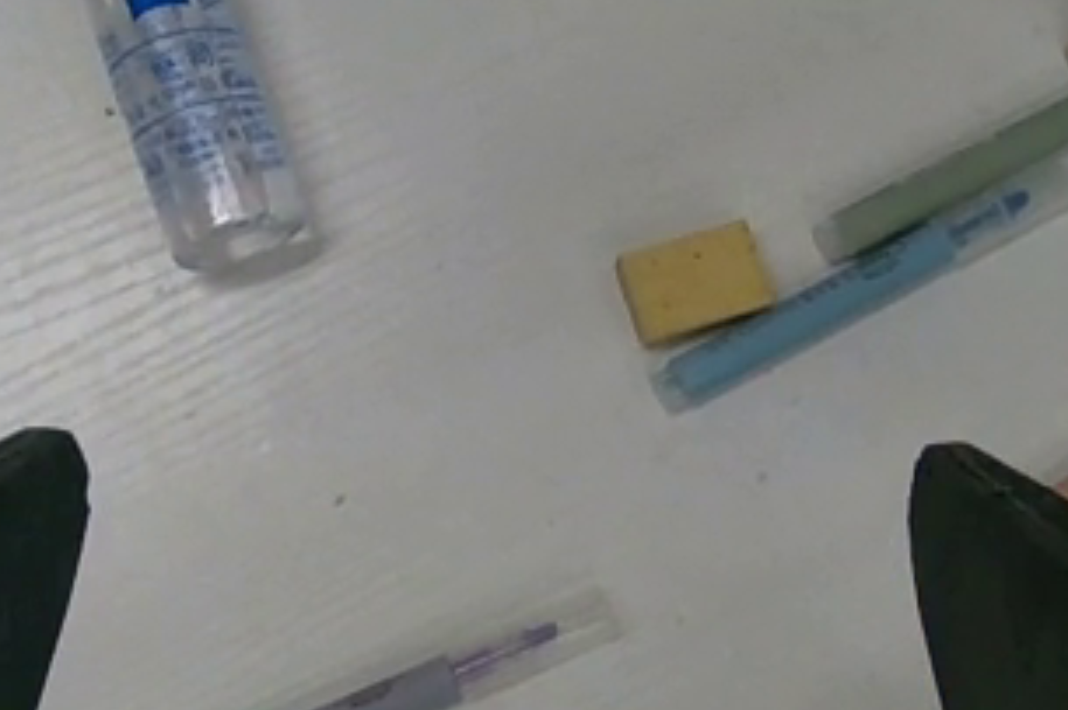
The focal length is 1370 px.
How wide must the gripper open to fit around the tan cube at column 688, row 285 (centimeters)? ~2.2 cm
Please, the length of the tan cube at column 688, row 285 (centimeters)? ~3.5 cm
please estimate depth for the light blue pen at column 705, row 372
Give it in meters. ~0.325 m
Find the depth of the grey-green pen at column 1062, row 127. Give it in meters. ~0.342 m
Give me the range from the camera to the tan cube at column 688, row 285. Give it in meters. ~0.325 m
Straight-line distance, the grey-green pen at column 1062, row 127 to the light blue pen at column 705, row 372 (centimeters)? ~11.1 cm
